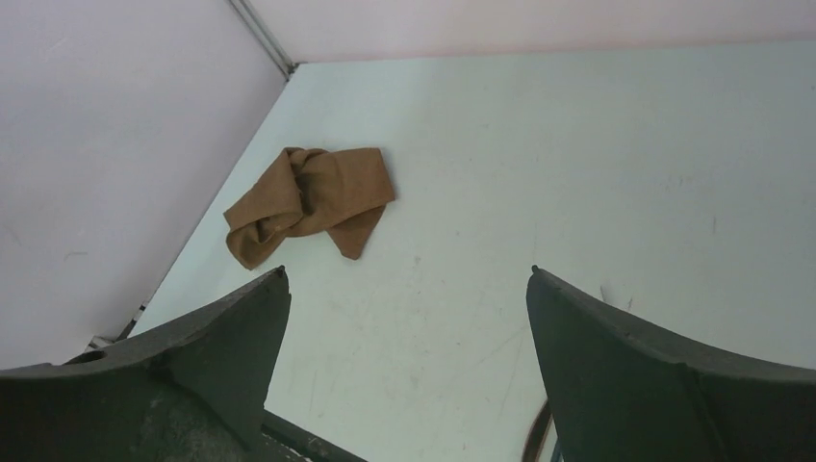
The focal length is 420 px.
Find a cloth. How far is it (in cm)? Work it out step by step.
Position in the image: (321, 192)
Opposite edges: (225, 212), (394, 196)
Apparent size = √((394 − 225)² + (212 − 196)²) = 170 px
Physical size ≈ 28.8 cm
Depth = focal length × physical size / apparent size = 420 × 28.8 / 170 = 71.2 cm
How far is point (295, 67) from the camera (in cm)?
103.5
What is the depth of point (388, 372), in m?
0.54
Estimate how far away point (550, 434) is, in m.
0.44
